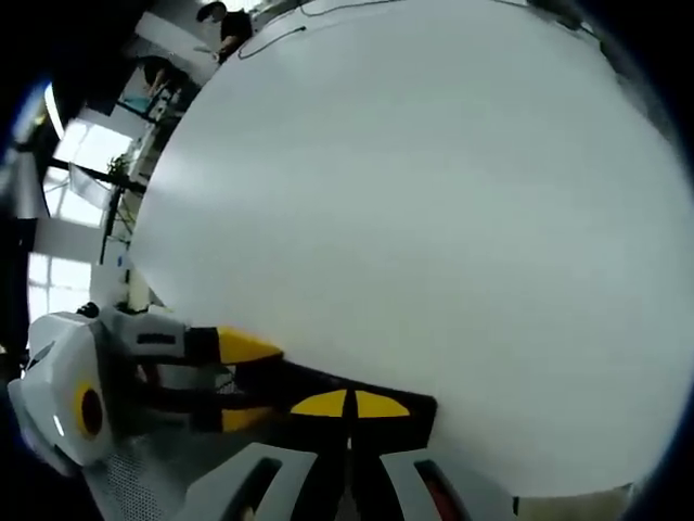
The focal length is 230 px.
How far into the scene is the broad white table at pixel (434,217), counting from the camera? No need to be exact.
About 0.13m.
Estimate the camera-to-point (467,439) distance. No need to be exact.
About 0.10m.
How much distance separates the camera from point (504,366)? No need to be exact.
About 0.10m.
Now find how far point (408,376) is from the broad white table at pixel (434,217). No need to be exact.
About 0.09m.
